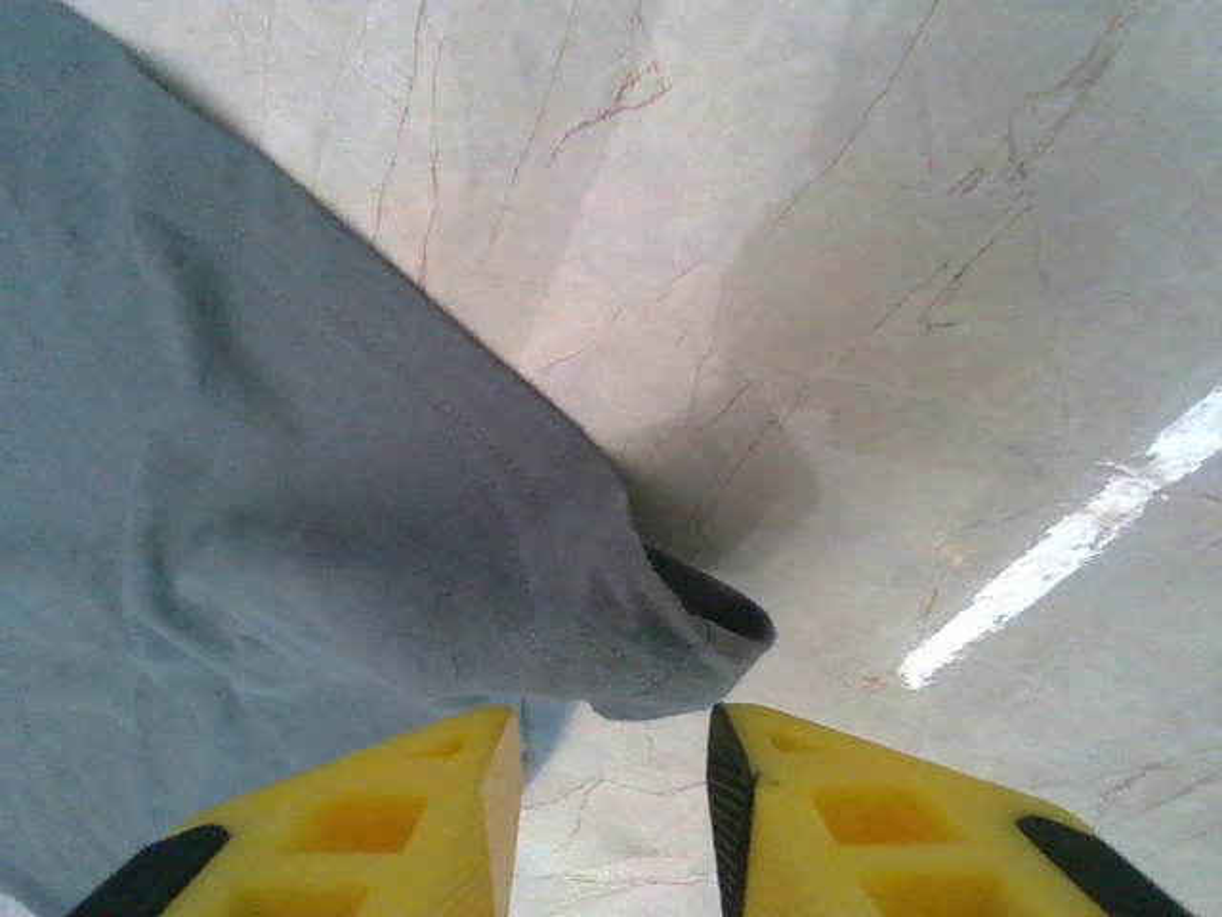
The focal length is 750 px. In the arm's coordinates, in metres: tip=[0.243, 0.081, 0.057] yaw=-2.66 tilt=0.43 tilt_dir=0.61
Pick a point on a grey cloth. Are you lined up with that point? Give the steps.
Grey cloth: pixel (302, 533)
Going straight down, the gripper lands at: (678, 624)
Error right in the image ≈ -0.090 m
Error up in the image ≈ -0.017 m (measured parallel to the ground, though from here the point appears above the landing spot)
Image right, in the arm's axes = (cos(yaw), sin(yaw)) = (cos(-2.66), sin(-2.66)) = (-0.886, -0.463)
Image up, in the arm's axes = (-sin(yaw), cos(yaw)) = (0.463, -0.886)
Move = error right × image right + error up × image up = -0.090 × (-0.886, -0.463) + (-0.017) × (0.463, -0.886) = (0.072, 0.057) m
Target = tip + move = (0.243, 0.081) + (0.072, 0.057) = (0.315, 0.138) m
Distance to move = √(0.072² + 0.057²) = 0.092 m
Lined up (within 0.02 m)? 0.092 ≥ 0.02, so no
